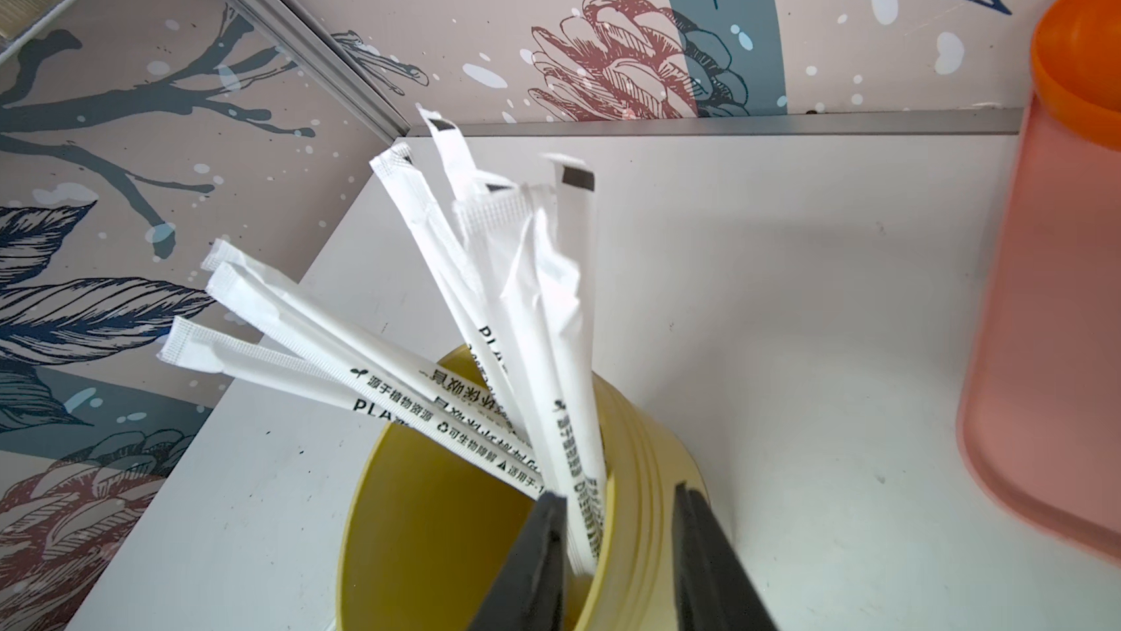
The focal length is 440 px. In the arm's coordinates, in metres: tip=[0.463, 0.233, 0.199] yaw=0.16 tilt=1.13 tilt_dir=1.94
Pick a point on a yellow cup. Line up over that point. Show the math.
Yellow cup: pixel (434, 517)
Spot straight below the gripper: (761, 566)
Gap right in the picture ≈ -0.118 m
Gap up in the picture ≈ 0.013 m
Picture right, in the arm's axes = (cos(yaw), sin(yaw)) = (cos(0.16), sin(0.16)) = (0.987, 0.159)
Picture up, in the arm's axes = (-sin(yaw), cos(yaw)) = (-0.159, 0.987)
Move = gap right × picture right + gap up × picture up = -0.118 × (0.987, 0.159) + 0.013 × (-0.159, 0.987) = (-0.119, -0.006) m
New position = tip + move = (0.463, 0.233) + (-0.119, -0.006) = (0.344, 0.227) m
Length of the move = √((-0.119)² + (-0.006)²) = 0.119 m
Lined up before moving (within 0.02 m)? 0.119 ≥ 0.02, so no
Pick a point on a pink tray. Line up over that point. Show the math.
Pink tray: pixel (1101, 413)
Spot straight below the gripper: (761, 566)
Gap right in the picture ≈ 0.163 m
Gap up in the picture ≈ 0.053 m
Picture right, in the arm's axes = (cos(yaw), sin(yaw)) = (cos(0.16), sin(0.16)) = (0.987, 0.159)
Picture up, in the arm's axes = (-sin(yaw), cos(yaw)) = (-0.159, 0.987)
Move = gap right × picture right + gap up × picture up = 0.163 × (0.987, 0.159) + 0.053 × (-0.159, 0.987) = (0.152, 0.078) m
New position = tip + move = (0.463, 0.233) + (0.152, 0.078) = (0.615, 0.311) m
Length of the move = √(0.152² + 0.078²) = 0.171 m
Lined up before moving (within 0.02 m)? 0.171 ≥ 0.02, so no
